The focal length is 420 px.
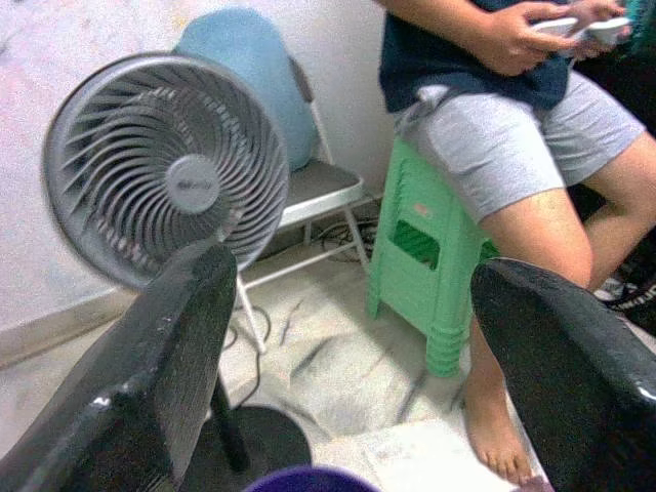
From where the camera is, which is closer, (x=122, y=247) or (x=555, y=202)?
(x=122, y=247)

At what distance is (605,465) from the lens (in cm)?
6.1

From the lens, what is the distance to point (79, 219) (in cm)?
39.5

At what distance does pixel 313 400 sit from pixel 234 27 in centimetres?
94.7

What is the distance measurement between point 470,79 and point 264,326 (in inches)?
32.32

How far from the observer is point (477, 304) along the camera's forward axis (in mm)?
104

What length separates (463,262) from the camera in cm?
86.1

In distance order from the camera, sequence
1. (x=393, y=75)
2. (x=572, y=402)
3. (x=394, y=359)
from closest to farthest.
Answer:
(x=572, y=402) < (x=393, y=75) < (x=394, y=359)

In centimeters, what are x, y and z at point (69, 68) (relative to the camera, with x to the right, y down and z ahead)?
(-60.7, -41.5, 96.6)

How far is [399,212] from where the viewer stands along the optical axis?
1009mm

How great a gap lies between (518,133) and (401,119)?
0.762 ft

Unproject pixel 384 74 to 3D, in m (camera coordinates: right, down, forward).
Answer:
(0.107, -0.337, 0.814)

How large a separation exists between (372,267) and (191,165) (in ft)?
2.401

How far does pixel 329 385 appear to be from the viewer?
3.334ft

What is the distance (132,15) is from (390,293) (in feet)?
3.058

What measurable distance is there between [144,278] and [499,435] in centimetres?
75.0

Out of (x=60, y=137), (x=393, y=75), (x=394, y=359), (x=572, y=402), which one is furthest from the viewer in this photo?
(x=394, y=359)

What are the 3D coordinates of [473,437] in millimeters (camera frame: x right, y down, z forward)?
(301, 403, 877)

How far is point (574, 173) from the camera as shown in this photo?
0.860 metres

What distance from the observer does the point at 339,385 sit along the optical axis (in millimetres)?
1016

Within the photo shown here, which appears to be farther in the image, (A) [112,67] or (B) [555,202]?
(B) [555,202]

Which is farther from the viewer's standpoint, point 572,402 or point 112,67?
point 112,67

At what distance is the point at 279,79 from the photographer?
1.127 m
